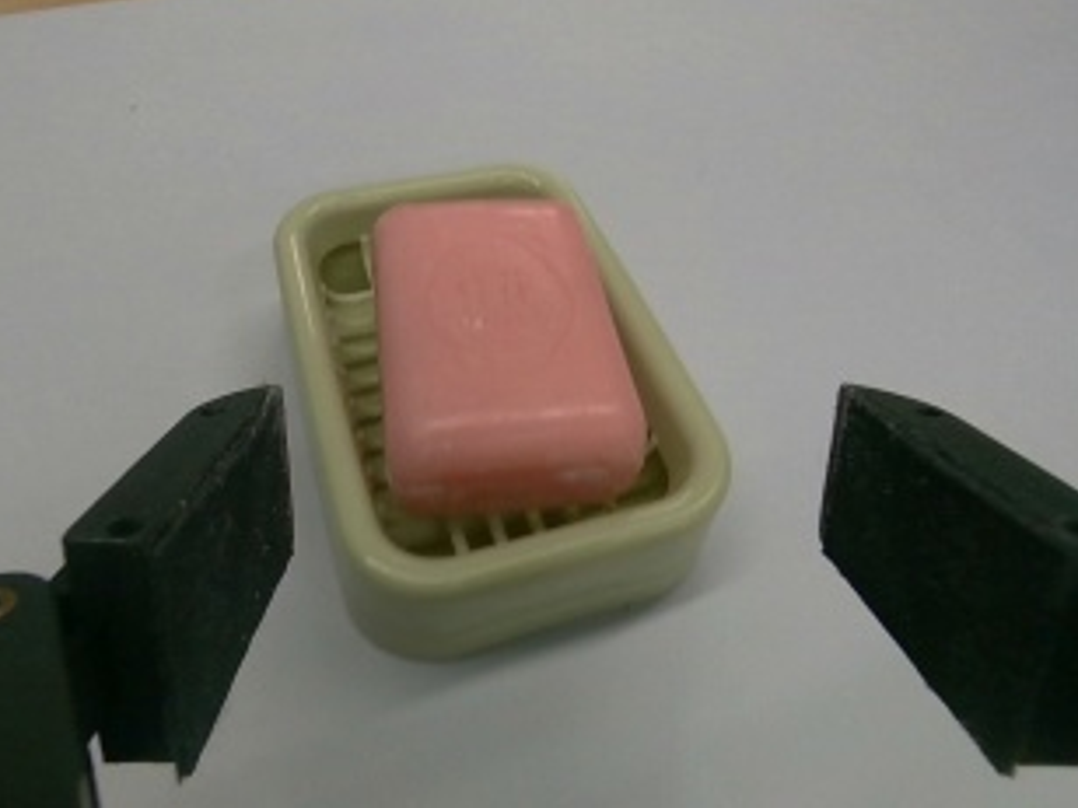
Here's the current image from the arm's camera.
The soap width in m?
0.053
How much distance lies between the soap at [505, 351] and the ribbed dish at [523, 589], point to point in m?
0.049
